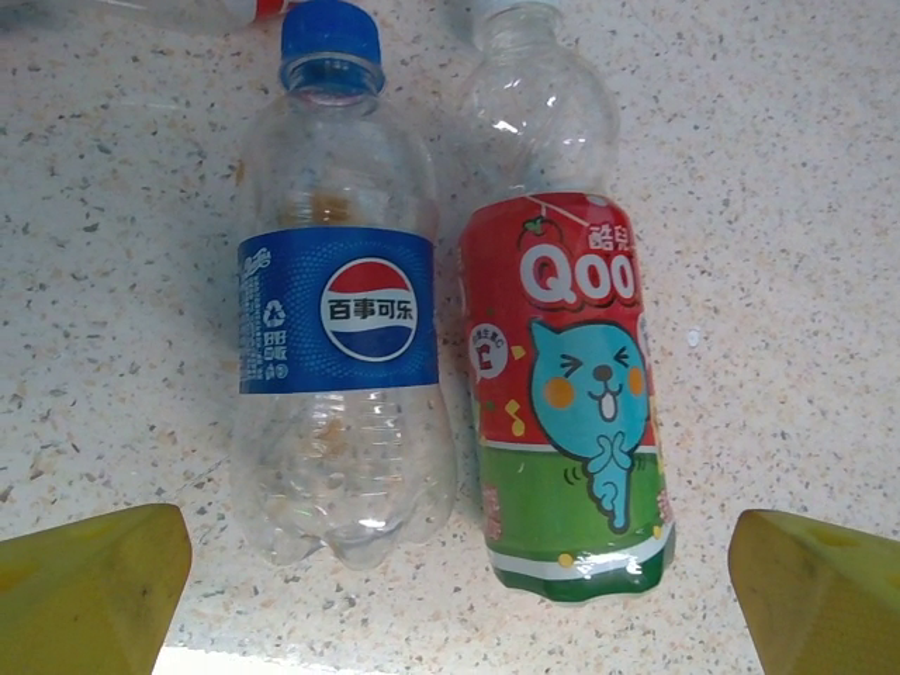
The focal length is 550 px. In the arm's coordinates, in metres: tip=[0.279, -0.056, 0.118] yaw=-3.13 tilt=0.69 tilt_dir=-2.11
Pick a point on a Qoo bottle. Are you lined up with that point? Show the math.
Qoo bottle: pixel (568, 409)
Spot straight below the gripper: (378, 489)
Gap right in the image ≈ 0.055 m
Gap up in the image ≈ 0.019 m
Image right, in the arm's axes = (cos(yaw), sin(yaw)) = (cos(-3.13), sin(-3.13)) = (-1.000, -0.012)
Image up, in the arm's axes = (-sin(yaw), cos(yaw)) = (0.012, -1.000)
Move = gap right * image right + gap up * image up = 0.055 * (-1.000, -0.012) + 0.019 * (0.012, -1.000) = (-0.055, -0.020) m
New position = tip + move = (0.279, -0.056) + (-0.055, -0.020) = (0.224, -0.076) m
Distance to move = sqrt((-0.055)^2 + (-0.020)^2) = 0.059 m
Lined up (within 0.02 m)? 0.059 >= 0.02, so no
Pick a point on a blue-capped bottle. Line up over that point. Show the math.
Blue-capped bottle: pixel (338, 364)
Spot straight below the gripper: (378, 489)
Gap right in the image ≈ -0.013 m
Gap up in the image ≈ 0.031 m
Image right, in the arm's axes = (cos(yaw), sin(yaw)) = (cos(-3.13), sin(-3.13)) = (-1.000, -0.012)
Image up, in the arm's axes = (-sin(yaw), cos(yaw)) = (0.012, -1.000)
Move = gap right * image right + gap up * image up = -0.013 * (-1.000, -0.012) + 0.031 * (0.012, -1.000) = (0.013, -0.031) m
New position = tip + move = (0.279, -0.056) + (0.013, -0.031) = (0.292, -0.087) m
Distance to move = sqrt(0.013^2 + (-0.031)^2) = 0.034 m
Lined up before moving (within 0.02 m)? 0.034 >= 0.02, so no
